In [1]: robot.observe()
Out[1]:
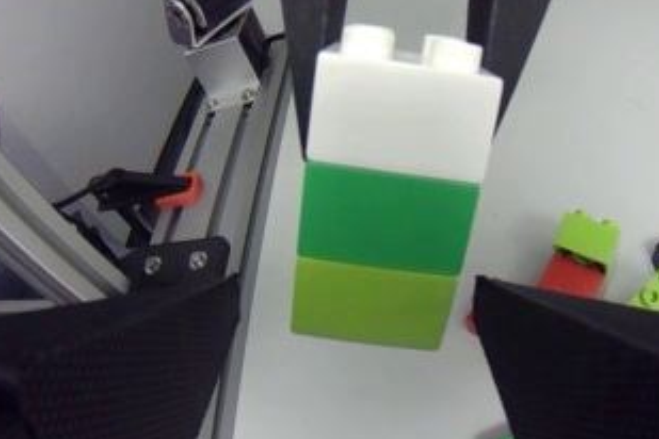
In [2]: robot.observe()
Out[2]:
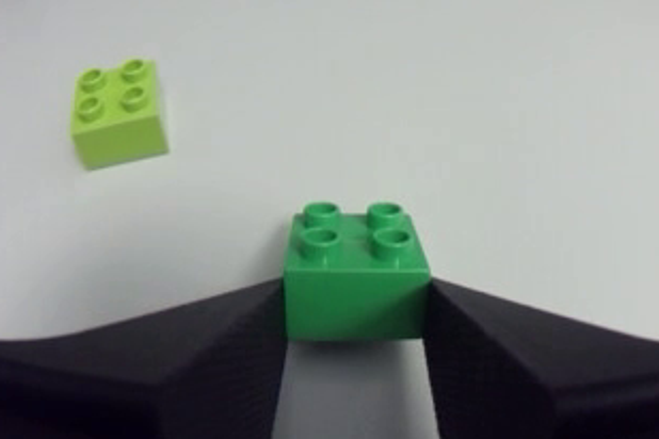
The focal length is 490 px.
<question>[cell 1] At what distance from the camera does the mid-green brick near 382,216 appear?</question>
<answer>About 8.6 cm</answer>
